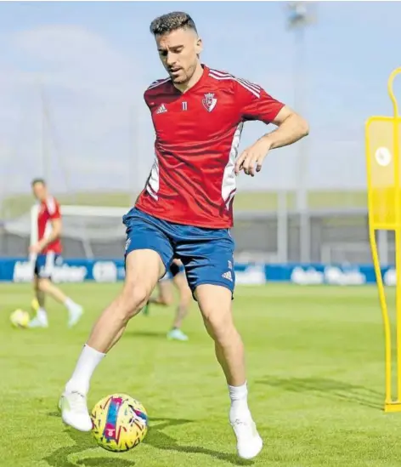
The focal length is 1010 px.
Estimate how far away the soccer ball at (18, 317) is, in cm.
1594.5
